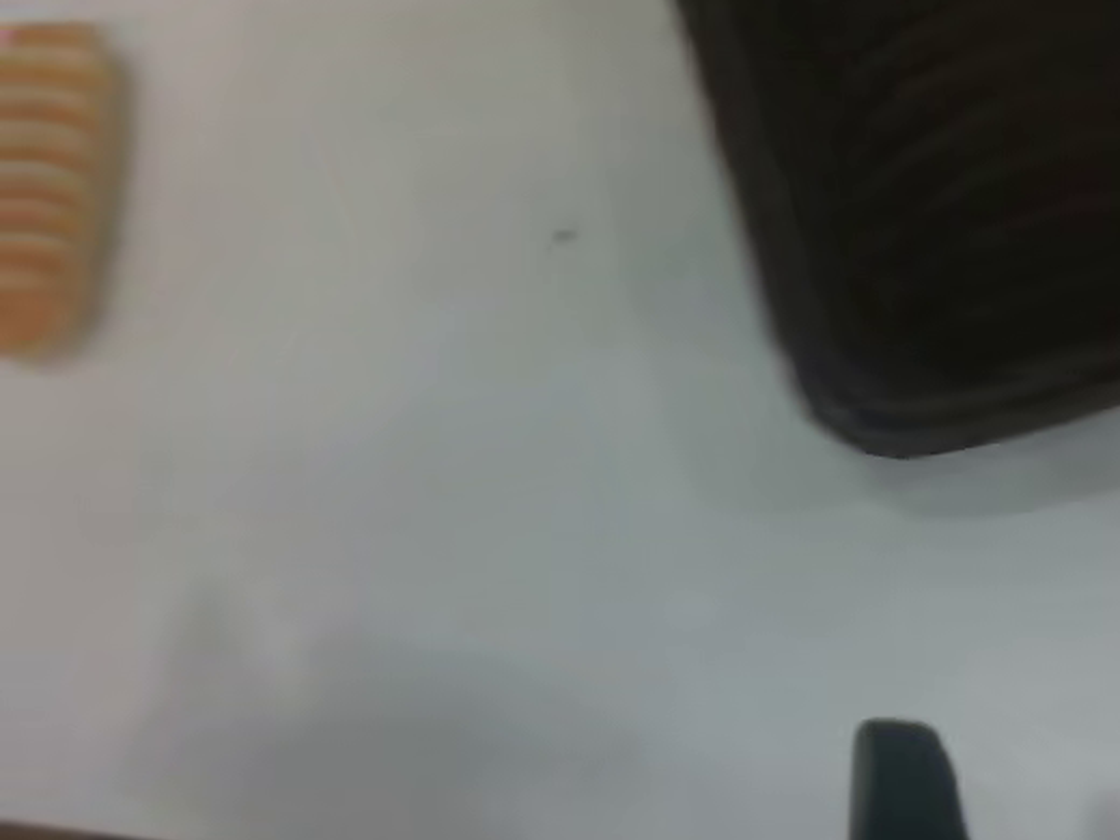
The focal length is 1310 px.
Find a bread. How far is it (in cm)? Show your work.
Location: (59, 102)
Edge pixels: (58, 24), (58, 350)
Size in the image = 350 - 24 = 326 px
Actual size ≈ 14.1 cm
Depth = focal length * actual size / size in the image = 1310 * 14.1 / 326 = 56.7 cm
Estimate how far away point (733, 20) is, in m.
0.389
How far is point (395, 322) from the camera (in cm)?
51.2
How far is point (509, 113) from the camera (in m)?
0.520
